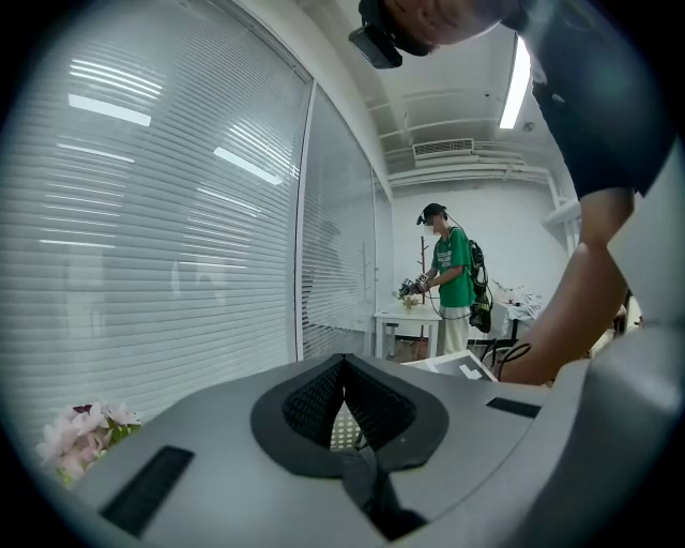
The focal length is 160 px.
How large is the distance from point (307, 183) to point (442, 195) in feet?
8.35

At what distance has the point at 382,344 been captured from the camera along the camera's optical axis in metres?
1.46

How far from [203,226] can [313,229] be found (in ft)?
1.37

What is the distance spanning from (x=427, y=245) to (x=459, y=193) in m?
1.07

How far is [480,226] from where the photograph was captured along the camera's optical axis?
195.6cm

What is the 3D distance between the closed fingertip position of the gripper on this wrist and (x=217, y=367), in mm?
427

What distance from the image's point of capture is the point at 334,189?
83.2 cm

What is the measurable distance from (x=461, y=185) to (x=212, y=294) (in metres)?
3.24

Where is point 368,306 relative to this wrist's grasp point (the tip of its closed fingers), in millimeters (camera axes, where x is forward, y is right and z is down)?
(1175, 204, 211)

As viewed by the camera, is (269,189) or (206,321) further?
(269,189)

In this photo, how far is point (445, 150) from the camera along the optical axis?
1.62 m

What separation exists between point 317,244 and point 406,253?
2.03m

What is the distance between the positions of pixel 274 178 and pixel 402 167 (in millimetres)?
2679

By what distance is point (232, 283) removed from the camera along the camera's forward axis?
1.230 feet

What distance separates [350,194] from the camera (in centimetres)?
102.2

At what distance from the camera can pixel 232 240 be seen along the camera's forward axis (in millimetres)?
373

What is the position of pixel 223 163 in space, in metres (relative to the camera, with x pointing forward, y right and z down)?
(0.321, -0.319, -0.298)

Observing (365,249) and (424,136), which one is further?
(424,136)

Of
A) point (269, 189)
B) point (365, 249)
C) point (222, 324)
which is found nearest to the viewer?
point (222, 324)

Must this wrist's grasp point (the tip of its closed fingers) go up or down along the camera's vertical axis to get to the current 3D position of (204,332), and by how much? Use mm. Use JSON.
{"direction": "down", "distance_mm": 85}

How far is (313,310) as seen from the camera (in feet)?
2.12

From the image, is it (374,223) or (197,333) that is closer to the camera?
(197,333)

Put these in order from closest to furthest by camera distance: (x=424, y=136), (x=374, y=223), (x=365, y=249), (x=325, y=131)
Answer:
1. (x=325, y=131)
2. (x=365, y=249)
3. (x=374, y=223)
4. (x=424, y=136)

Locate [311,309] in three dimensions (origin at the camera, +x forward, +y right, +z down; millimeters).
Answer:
(643, -125, 146)

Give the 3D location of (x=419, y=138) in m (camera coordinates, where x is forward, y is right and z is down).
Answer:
(1.913, 1.179, -2.099)

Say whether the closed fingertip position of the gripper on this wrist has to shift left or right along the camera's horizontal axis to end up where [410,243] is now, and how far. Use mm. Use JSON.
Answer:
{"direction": "right", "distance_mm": 1047}

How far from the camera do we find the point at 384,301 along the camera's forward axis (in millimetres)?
1811
